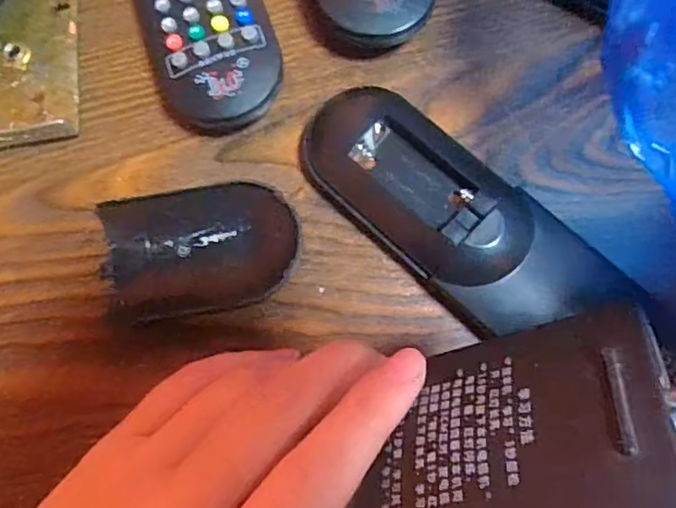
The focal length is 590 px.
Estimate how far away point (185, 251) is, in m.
0.230
